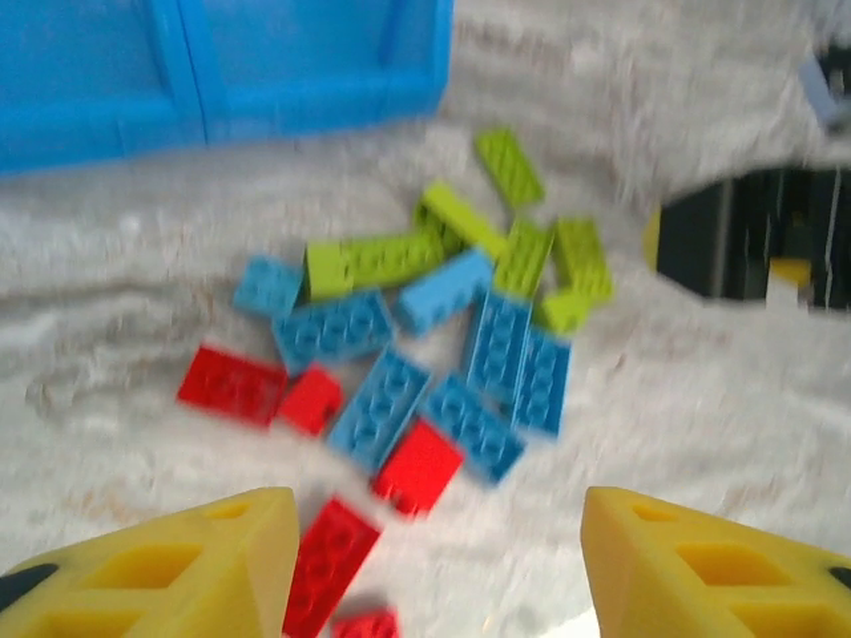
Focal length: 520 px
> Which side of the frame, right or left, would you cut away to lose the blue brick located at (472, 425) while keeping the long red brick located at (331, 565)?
right
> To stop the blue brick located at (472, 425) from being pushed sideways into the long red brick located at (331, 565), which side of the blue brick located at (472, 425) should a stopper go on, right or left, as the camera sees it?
left
